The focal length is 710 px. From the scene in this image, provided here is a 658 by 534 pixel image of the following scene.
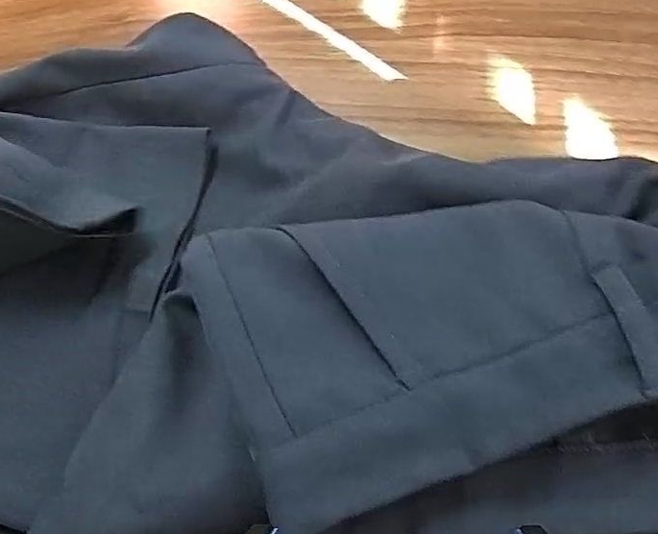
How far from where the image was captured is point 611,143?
1.126ft

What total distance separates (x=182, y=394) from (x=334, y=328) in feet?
0.206

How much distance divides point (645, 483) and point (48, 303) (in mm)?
253

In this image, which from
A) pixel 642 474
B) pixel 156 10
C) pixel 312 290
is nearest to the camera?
pixel 642 474

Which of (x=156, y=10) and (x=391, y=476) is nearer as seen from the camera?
(x=391, y=476)

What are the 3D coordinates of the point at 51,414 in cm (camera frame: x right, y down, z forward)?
(-11.4, 5.7, 27.4)

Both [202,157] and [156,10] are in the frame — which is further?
[156,10]

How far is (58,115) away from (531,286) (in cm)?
26.4

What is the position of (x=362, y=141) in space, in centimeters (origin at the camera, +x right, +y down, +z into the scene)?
(1.5, -5.8, 32.7)

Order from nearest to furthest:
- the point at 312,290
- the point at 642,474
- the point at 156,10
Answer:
1. the point at 642,474
2. the point at 312,290
3. the point at 156,10

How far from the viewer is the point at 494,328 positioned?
259 mm

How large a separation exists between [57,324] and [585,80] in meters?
0.294

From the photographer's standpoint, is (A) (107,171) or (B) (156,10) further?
(B) (156,10)

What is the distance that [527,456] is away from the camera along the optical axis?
237 mm

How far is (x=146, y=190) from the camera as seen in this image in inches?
12.85

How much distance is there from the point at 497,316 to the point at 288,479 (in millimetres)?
96

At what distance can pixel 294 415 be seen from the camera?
0.257 m

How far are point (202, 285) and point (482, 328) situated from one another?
0.110 m

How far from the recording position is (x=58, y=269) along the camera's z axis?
12.21 inches

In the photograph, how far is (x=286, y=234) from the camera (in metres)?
0.288

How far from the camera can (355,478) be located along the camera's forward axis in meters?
0.241

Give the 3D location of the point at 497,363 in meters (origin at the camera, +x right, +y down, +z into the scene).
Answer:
(0.060, 0.034, 0.252)

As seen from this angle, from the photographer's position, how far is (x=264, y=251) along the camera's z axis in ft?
0.937
